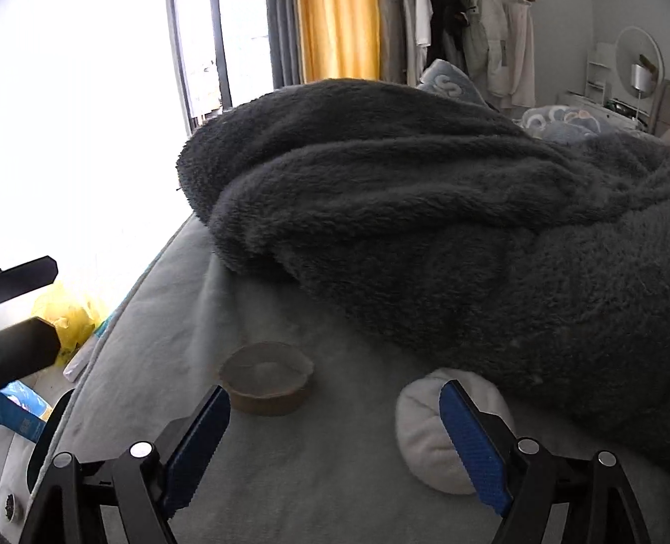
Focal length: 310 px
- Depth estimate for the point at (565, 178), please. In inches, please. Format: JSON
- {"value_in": 6.3}
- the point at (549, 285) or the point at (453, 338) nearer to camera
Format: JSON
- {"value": "point at (549, 285)"}
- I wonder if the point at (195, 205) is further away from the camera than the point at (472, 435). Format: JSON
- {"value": true}
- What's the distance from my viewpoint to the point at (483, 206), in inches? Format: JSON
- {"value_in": 5.8}
